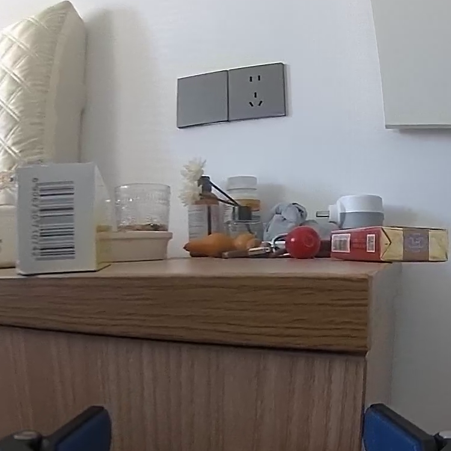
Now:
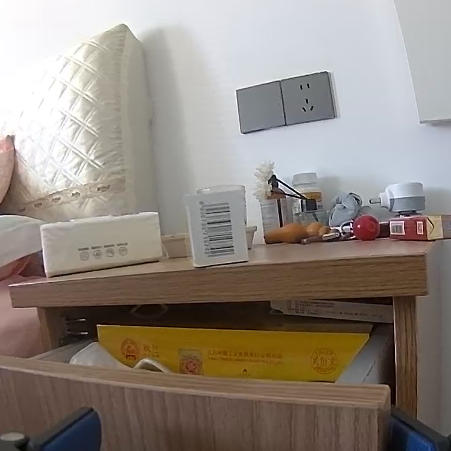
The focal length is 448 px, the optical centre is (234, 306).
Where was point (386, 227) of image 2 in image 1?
[328, 242]
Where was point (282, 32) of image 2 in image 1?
[238, 18]
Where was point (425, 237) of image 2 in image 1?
[377, 257]
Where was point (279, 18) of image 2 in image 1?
[237, 2]
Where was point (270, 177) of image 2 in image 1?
[199, 178]
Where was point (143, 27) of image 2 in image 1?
[90, 7]
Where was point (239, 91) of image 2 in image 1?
[180, 80]
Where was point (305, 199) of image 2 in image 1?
[238, 207]
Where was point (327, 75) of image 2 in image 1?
[282, 67]
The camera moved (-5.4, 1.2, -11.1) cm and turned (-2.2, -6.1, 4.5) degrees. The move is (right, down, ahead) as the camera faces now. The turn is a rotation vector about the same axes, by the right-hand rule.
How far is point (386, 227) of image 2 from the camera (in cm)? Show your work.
Match in image 1: (328, 242)
Lens distortion: too large to triangulate
Depth ≈ 52.3 cm
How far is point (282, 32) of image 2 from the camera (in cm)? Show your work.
Match in image 1: (238, 18)
Lens distortion: too large to triangulate
Depth ≈ 69.9 cm
